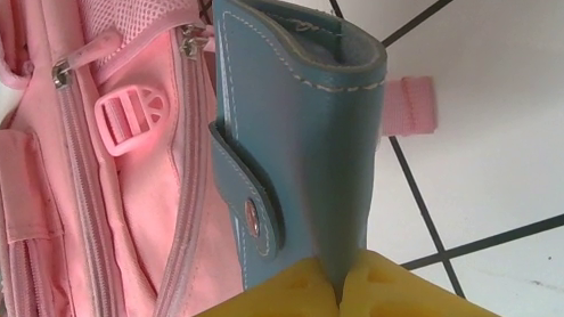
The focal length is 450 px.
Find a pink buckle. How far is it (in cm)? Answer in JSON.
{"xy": [130, 114], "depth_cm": 24.0}
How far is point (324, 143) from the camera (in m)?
0.076
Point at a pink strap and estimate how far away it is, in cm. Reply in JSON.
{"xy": [409, 112], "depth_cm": 20.8}
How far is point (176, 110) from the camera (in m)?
0.239
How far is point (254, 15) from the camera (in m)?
0.096
